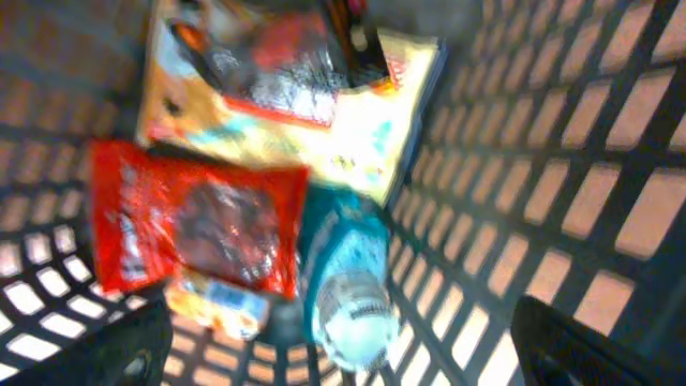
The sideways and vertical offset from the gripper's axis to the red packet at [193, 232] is 11.3 centimetres to the left and 7.0 centimetres down.
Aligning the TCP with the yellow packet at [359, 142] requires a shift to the right.
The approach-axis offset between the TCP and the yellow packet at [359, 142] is 18.8 centimetres.
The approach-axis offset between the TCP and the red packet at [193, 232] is 15.2 centimetres.
